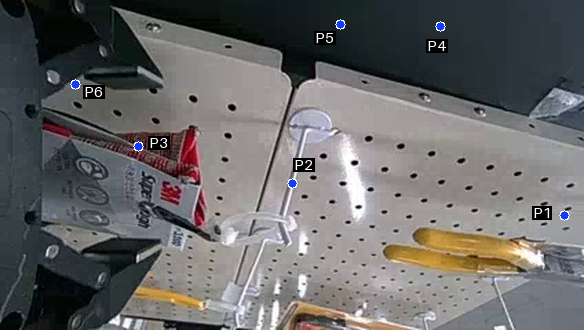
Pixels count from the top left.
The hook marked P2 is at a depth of 202 millimetres.
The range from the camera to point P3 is 138 millimetres.
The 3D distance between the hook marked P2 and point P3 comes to 99 millimetres.
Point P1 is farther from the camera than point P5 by 100 millimetres.
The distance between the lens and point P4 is 209 millimetres.
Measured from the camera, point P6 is 216 millimetres away.
